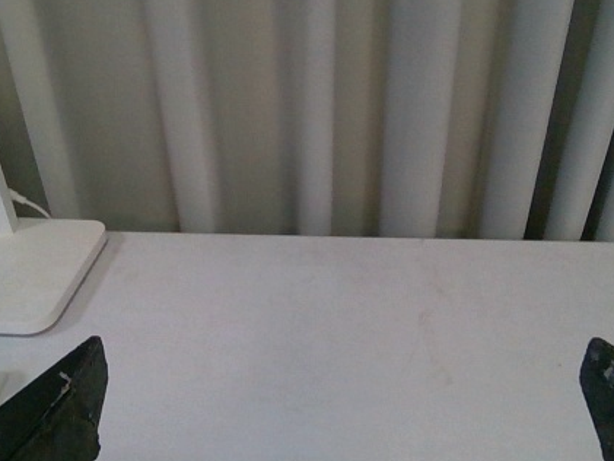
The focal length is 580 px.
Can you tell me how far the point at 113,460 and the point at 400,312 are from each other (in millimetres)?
253

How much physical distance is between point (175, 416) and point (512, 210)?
1.251 feet

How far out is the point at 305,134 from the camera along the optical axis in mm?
577

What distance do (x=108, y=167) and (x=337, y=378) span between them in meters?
0.361

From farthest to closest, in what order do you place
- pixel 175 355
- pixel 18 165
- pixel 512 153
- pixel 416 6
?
pixel 18 165 → pixel 512 153 → pixel 416 6 → pixel 175 355

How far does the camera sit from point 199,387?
0.424 metres

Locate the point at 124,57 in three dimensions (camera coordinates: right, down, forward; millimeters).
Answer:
(-180, -170, 562)

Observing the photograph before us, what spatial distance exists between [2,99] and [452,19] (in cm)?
45.2

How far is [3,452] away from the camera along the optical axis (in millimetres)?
70

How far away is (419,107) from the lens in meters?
0.541

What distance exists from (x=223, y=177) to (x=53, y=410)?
0.564 m

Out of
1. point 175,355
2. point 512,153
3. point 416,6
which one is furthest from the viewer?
point 512,153

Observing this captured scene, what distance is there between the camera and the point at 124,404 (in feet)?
1.340

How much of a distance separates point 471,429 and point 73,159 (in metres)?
0.474

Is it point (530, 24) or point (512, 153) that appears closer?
point (530, 24)

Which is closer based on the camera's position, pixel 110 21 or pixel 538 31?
pixel 538 31

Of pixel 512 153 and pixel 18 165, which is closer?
pixel 512 153

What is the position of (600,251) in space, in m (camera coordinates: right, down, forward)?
(0.286, 0.021, 0.576)

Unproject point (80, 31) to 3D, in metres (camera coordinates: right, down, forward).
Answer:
(-0.219, -0.193, 0.549)

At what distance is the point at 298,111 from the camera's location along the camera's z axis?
22.83 inches

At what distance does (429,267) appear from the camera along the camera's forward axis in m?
0.559

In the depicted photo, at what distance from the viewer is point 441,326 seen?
1.588 ft

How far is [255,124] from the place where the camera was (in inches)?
23.55
